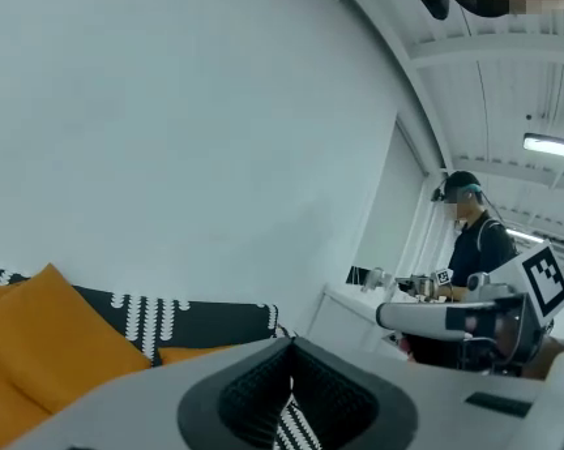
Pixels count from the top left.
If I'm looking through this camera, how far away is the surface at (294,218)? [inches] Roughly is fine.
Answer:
Its depth is about 42 in.
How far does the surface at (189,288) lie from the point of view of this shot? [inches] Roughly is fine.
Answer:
31 in from the camera.
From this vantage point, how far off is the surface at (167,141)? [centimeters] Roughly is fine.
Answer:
67 cm from the camera.
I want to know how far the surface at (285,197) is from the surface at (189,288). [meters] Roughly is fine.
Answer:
My estimate is 0.63 m.
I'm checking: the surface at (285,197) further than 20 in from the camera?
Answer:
Yes.
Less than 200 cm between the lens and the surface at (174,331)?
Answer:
Yes.
